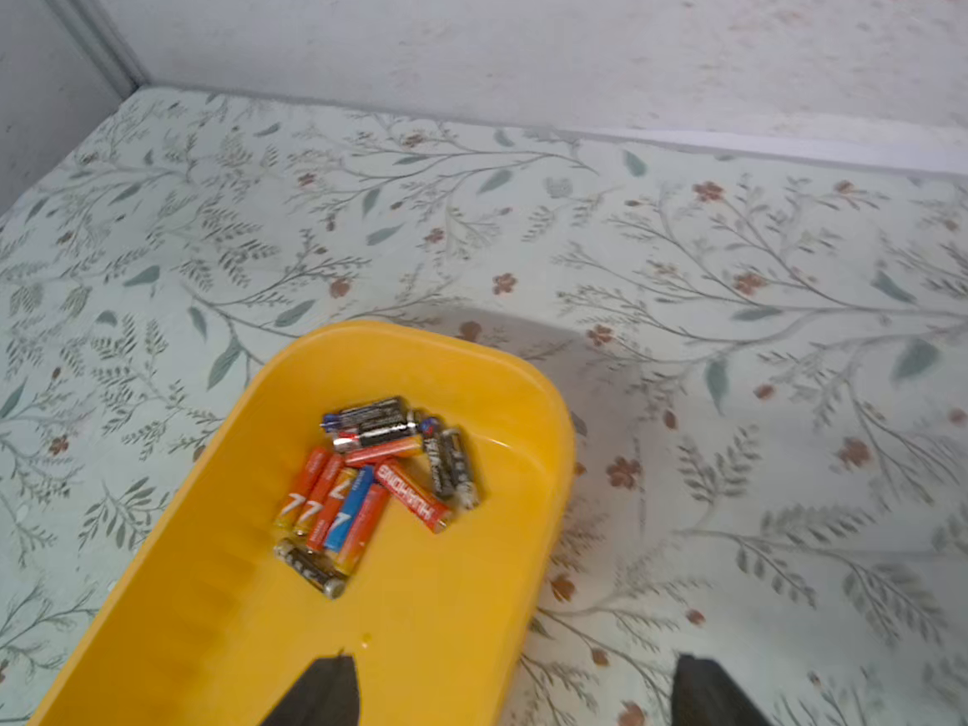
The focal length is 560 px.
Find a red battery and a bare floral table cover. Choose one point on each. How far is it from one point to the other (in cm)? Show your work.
Red battery: at (427, 508), depth ≈ 28.1 cm
Bare floral table cover: at (833, 352), depth ≈ 29.8 cm
Gap in the image plane ≈ 22.6 cm
Depth gap = 29.8 - 28.1 = 1.7 cm
Total distance = √(gap in the image plane² + depth gap²) = √(22.6² + 1.7²) = 22.7 cm
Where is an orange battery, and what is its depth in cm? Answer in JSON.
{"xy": [332, 460], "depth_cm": 30.2}
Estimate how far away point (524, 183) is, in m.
0.414
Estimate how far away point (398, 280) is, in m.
0.388
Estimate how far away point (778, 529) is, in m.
0.258
